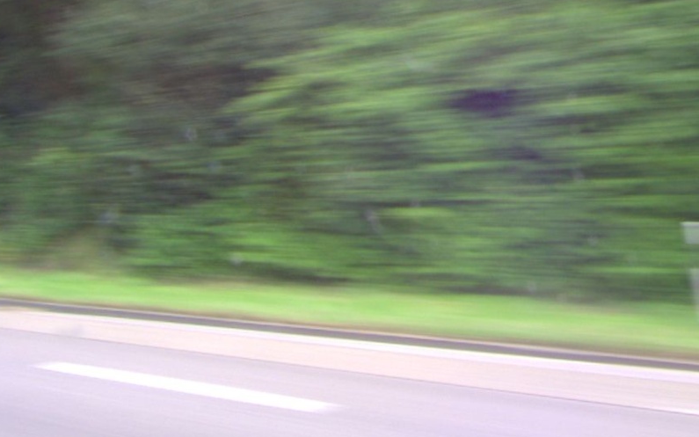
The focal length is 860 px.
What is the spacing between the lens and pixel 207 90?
55.7 ft

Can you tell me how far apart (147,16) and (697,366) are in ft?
39.0

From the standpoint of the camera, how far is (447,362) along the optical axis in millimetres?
8530

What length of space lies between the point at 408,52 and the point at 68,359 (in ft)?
27.4

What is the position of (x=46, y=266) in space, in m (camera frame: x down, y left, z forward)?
(0.97, 6.29, 19.77)

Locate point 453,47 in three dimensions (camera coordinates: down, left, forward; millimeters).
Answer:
(-2603, -1648, 13595)

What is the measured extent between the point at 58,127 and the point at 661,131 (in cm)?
1670

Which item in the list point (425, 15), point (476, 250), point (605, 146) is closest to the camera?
point (605, 146)

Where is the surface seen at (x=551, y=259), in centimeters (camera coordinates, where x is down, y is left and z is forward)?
(55, -280, 1170)

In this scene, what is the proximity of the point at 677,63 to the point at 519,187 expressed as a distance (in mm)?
2976

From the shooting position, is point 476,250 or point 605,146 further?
point 476,250

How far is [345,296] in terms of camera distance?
1308 centimetres

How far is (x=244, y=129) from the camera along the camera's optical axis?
54.7ft

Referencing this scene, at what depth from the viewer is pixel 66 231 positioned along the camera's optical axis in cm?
2149

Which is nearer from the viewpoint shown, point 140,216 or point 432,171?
point 432,171

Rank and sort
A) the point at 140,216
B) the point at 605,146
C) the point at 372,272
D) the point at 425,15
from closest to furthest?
the point at 605,146
the point at 372,272
the point at 425,15
the point at 140,216

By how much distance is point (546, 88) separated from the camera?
1196 centimetres

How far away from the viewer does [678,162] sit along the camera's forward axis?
1050cm

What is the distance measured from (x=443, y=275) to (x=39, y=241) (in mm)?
11083

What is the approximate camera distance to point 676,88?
10.8 m

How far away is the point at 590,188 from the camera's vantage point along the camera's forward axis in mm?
11311

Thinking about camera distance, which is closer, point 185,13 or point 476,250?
point 476,250

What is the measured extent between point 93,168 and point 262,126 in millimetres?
5418
